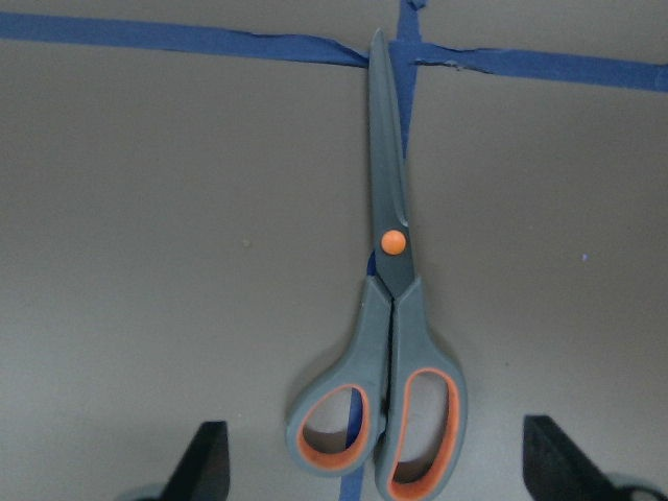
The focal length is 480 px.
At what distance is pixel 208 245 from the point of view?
0.207 m

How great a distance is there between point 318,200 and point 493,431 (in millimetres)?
132

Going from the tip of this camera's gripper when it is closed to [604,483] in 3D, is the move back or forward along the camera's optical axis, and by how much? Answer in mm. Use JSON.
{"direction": "back", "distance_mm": 50}

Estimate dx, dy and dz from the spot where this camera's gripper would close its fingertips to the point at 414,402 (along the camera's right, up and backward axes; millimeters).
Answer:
(24, -10, -59)

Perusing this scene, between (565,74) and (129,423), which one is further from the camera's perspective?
(129,423)

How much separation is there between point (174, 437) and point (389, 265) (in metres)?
0.130

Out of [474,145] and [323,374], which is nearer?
[474,145]

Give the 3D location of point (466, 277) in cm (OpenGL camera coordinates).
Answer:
(5.5, -1.0, -20.6)

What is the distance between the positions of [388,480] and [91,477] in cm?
14.3

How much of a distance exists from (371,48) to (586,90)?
85 millimetres

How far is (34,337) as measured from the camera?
0.219 meters

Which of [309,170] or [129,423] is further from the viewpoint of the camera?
[129,423]

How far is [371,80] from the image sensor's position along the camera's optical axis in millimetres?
186

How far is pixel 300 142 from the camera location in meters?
0.196

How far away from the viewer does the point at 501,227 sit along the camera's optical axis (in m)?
0.200

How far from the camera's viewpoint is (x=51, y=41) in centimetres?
19.0

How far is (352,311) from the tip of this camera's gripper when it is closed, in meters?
0.060

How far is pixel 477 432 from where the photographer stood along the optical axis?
222 millimetres

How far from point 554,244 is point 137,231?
0.576 feet

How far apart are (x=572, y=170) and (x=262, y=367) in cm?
15.6

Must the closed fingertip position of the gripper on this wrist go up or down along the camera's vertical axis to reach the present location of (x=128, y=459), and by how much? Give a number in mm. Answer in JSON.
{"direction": "down", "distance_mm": 41}

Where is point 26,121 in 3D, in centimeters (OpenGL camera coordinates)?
(-12.7, 5.4, -19.8)

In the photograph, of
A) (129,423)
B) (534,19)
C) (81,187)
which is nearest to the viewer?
(534,19)

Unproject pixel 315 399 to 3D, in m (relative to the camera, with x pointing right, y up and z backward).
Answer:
(-0.009, -0.066, -0.217)

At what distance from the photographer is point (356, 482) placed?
9.05 inches

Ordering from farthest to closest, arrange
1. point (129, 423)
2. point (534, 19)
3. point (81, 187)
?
point (129, 423), point (81, 187), point (534, 19)

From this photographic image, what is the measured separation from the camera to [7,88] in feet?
0.640
